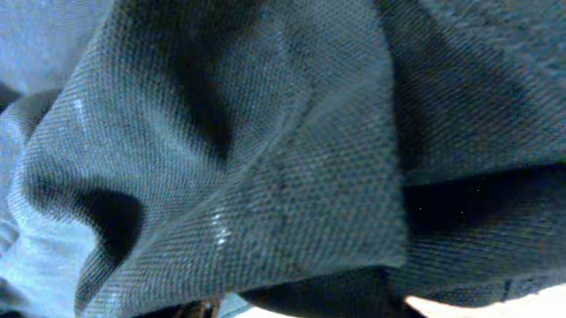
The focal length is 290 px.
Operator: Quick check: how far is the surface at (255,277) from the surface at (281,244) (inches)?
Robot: Approximately 0.4 in
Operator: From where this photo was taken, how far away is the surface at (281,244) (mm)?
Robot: Approximately 61 mm
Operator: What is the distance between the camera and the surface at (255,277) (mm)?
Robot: Approximately 62 mm
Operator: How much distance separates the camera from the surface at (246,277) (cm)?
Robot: Approximately 6.2 cm
